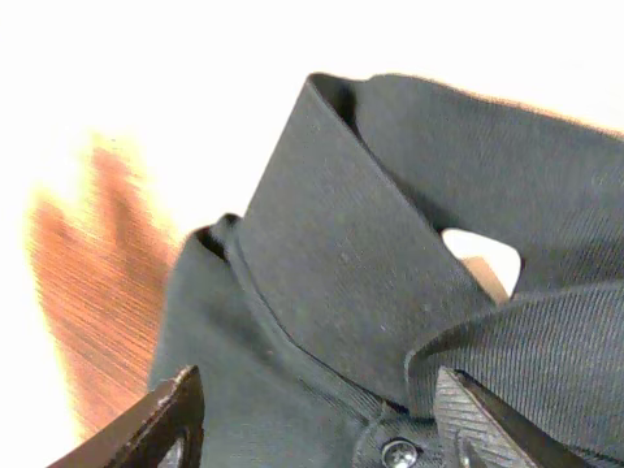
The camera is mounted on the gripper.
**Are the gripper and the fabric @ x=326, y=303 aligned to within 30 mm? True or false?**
true

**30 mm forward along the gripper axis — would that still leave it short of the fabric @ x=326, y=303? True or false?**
true

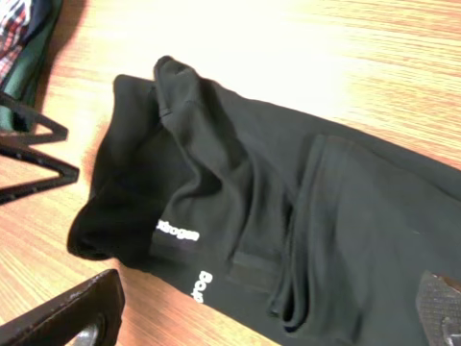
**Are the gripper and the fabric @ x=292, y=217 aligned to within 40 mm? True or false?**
false

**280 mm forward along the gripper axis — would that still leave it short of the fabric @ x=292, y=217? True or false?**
false

